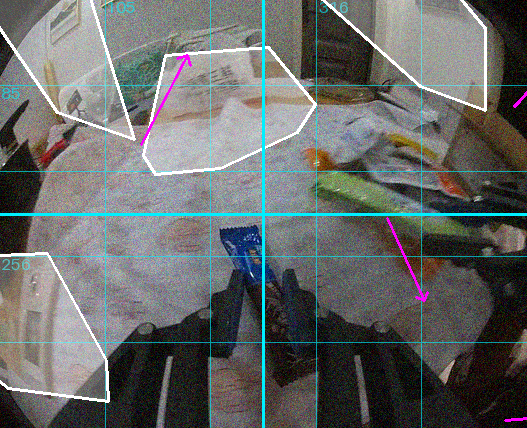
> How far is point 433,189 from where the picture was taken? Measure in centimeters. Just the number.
13.0
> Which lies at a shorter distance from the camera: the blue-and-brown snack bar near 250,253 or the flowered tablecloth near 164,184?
blue-and-brown snack bar
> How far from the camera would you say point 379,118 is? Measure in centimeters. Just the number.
37.6
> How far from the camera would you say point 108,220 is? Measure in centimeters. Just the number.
16.7
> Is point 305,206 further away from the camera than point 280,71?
no
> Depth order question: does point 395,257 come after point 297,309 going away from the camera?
yes
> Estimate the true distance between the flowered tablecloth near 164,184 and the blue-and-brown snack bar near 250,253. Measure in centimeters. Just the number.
14.7
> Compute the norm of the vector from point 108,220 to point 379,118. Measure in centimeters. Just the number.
55.1
